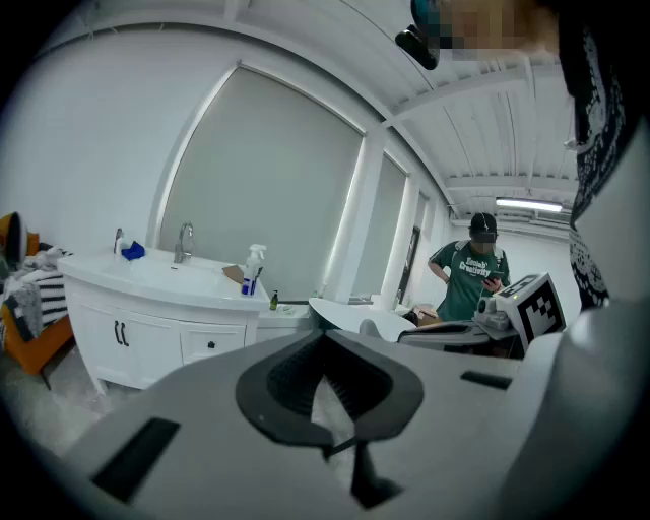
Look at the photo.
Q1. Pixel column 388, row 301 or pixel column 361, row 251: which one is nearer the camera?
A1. Pixel column 361, row 251.

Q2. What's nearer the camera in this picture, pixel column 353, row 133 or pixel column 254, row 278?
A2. Pixel column 254, row 278.

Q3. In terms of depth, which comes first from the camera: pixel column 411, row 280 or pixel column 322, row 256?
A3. Pixel column 322, row 256.

